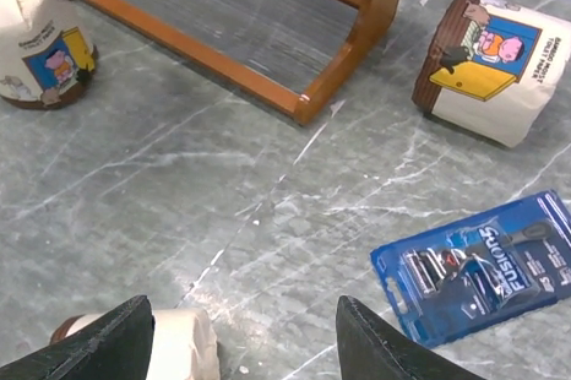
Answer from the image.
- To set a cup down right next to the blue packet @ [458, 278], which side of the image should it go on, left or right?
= right
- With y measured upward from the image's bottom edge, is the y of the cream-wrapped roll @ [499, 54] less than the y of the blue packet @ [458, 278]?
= no
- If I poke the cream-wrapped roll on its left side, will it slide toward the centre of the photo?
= no
